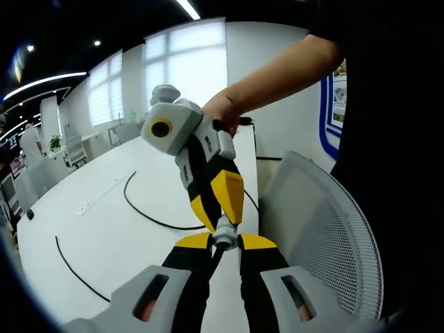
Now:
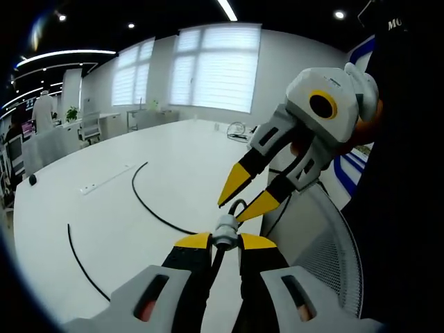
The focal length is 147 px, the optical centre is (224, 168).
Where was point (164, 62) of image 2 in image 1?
[134, 72]
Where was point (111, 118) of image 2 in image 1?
[93, 138]
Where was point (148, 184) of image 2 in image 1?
[140, 191]
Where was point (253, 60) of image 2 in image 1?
[222, 54]
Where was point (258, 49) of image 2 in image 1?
[225, 43]
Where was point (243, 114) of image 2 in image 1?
hidden
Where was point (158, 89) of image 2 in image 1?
[134, 101]
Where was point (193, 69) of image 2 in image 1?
[165, 74]
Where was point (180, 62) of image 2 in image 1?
[150, 69]
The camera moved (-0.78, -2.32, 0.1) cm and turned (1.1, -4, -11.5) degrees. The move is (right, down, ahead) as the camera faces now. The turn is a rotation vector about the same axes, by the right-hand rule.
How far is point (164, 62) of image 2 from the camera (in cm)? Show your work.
In image 1: (134, 72)
Lens distortion: too large to triangulate
Depth by eye ≈ 257.5 cm
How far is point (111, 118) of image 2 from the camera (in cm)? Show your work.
In image 1: (93, 138)
Lens distortion: too large to triangulate
Depth by eye ≈ 261.7 cm
